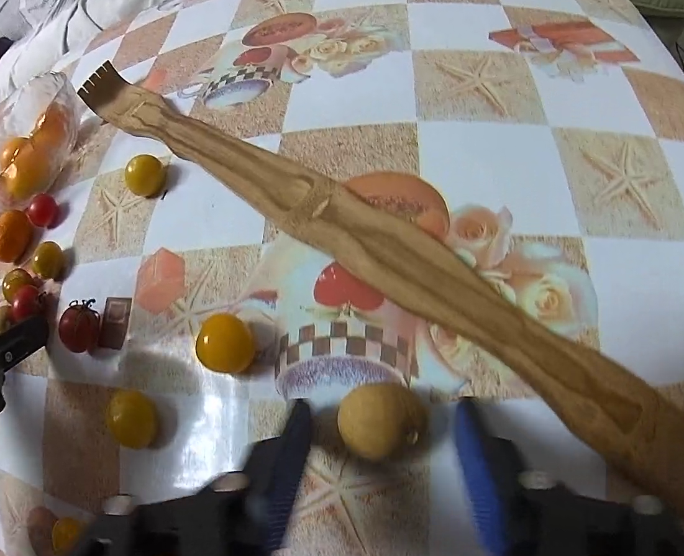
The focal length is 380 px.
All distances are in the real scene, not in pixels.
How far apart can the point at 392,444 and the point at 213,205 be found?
0.432 ft

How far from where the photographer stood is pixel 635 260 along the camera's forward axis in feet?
0.410

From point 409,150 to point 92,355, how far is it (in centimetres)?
17.9

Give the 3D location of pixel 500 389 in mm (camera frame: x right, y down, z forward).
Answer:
(54, 38, 120)

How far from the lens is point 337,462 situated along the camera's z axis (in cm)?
12.1

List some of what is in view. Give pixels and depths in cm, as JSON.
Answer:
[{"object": "checked tablecloth", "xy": [515, 76], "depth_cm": 17.2}, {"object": "wooden back scratcher", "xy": [391, 255], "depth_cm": 13.5}]

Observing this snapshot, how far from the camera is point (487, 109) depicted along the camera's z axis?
6.54 inches

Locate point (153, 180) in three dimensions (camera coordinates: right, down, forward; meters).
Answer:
(-0.098, -0.052, 0.177)

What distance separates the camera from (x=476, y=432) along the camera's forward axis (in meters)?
0.091

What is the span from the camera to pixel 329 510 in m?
0.115

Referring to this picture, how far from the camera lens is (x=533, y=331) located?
4.55 inches

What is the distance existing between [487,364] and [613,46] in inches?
9.15

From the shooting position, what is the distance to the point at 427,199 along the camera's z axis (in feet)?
0.498

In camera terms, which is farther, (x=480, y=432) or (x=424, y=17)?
(x=424, y=17)

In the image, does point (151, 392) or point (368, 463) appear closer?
point (368, 463)

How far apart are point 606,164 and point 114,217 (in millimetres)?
256

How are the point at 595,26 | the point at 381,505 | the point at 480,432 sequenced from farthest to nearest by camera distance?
the point at 595,26 → the point at 381,505 → the point at 480,432

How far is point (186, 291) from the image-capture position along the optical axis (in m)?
0.158
